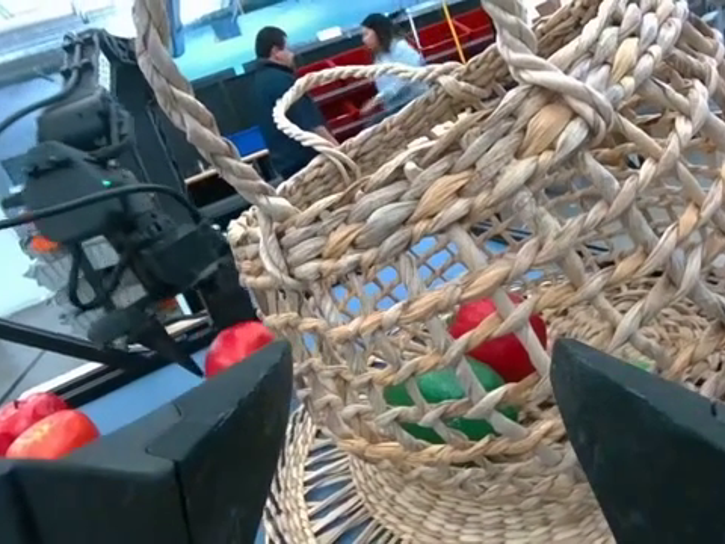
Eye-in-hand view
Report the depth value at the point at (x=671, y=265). 150 millimetres.
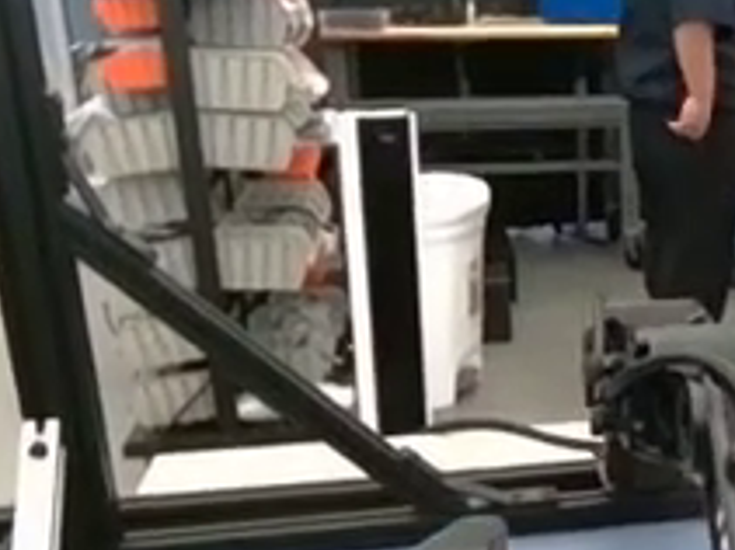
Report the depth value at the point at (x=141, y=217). 2626 millimetres.
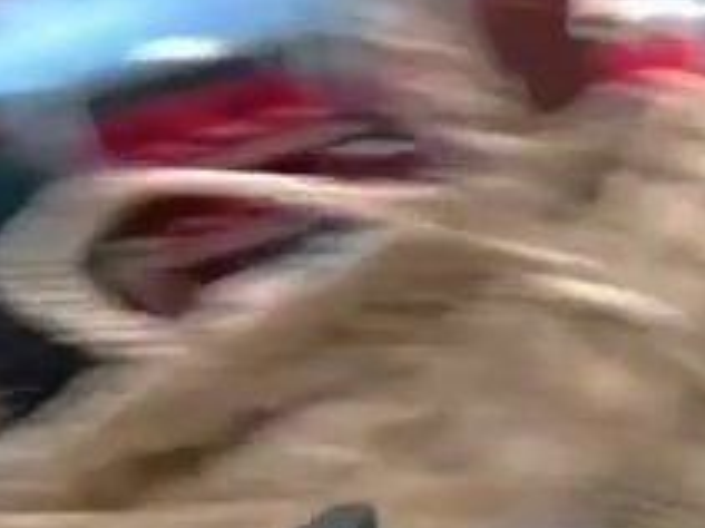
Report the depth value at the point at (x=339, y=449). 188 millimetres.
